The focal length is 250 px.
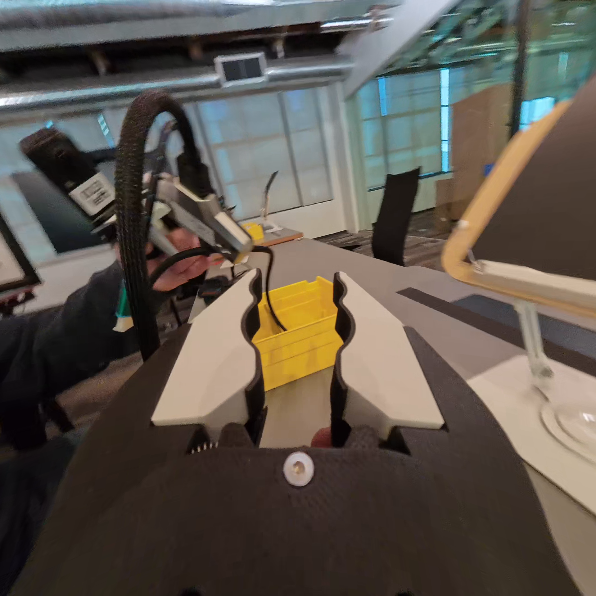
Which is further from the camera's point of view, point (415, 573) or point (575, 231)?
point (575, 231)

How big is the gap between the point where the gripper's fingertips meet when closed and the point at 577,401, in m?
0.37

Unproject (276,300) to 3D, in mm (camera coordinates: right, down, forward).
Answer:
(-50, 5, 580)

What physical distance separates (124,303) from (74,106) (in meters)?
5.05

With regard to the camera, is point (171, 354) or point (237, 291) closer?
point (171, 354)

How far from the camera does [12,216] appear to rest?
392.0 centimetres

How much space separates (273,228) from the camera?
8.333 feet

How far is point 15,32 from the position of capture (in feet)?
7.02

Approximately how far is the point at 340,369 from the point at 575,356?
475mm

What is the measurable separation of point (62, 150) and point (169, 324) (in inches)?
106.98

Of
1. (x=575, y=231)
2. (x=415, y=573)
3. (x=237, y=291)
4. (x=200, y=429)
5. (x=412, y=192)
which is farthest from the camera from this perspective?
(x=412, y=192)

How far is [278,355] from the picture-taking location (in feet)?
1.29

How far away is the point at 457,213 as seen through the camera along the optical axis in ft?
11.86

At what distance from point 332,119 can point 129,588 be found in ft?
19.52

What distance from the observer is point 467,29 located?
373.5cm

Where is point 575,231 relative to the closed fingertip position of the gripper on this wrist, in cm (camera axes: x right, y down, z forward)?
(24.4, -4.4, 6.8)

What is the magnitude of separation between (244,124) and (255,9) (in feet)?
7.22

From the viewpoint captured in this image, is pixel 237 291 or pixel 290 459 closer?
pixel 290 459

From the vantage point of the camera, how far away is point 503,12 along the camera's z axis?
11.491 ft

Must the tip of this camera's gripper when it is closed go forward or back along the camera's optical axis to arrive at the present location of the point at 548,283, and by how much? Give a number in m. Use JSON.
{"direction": "forward", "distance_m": 0.055}

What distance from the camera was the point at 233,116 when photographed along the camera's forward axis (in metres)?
4.51

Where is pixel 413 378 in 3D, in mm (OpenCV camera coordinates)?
(34, 24, 73)

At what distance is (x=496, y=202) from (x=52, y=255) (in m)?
5.74

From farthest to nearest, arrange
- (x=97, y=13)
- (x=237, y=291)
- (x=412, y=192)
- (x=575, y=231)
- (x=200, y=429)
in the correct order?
(x=97, y=13), (x=412, y=192), (x=575, y=231), (x=237, y=291), (x=200, y=429)

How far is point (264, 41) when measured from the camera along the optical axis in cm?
383.1

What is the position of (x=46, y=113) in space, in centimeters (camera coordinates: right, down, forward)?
(-360.0, -264.5, 357.8)

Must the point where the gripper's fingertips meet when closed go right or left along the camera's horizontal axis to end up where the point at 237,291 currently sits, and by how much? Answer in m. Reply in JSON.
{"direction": "left", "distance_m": 0.027}
